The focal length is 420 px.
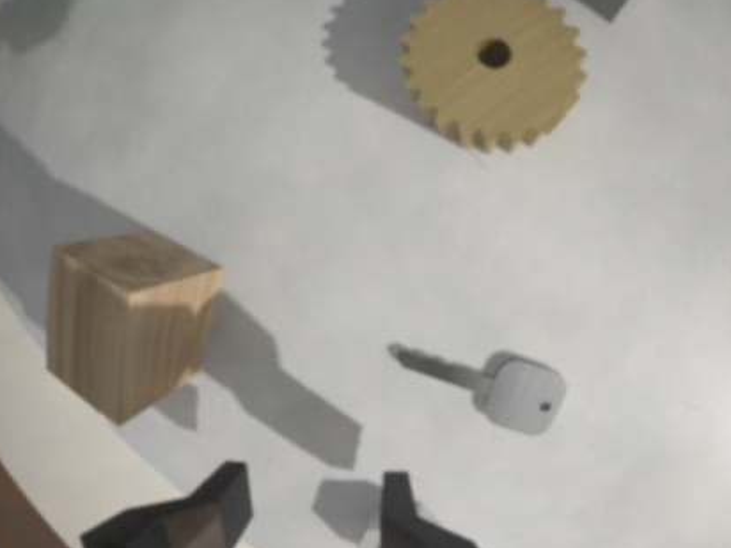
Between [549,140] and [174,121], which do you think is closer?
[549,140]

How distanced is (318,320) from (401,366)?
3.3 centimetres

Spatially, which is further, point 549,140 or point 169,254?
point 169,254

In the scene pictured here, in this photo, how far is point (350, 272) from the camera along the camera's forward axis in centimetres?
14.0

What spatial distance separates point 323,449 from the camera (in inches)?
6.04

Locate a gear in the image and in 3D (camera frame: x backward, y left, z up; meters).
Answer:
(495, 38), at (-0.097, -0.032, 0.064)

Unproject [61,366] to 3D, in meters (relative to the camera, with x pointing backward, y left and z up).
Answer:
(-0.120, 0.108, -0.028)

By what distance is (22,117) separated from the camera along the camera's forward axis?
17.7 centimetres

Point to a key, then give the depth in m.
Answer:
(503, 389), 0.129 m

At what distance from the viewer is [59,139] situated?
6.67 inches

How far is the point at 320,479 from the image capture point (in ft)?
0.513

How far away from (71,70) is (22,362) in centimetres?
17.6

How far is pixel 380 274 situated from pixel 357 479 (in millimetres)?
82

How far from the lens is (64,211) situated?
0.569 feet

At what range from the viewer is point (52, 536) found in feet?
4.989

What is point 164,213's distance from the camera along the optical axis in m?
0.157

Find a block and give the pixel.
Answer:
(128, 320)

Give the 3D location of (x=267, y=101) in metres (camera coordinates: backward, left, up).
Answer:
(-0.139, 0.035, 0.061)

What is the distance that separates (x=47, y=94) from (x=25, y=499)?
8.169 feet
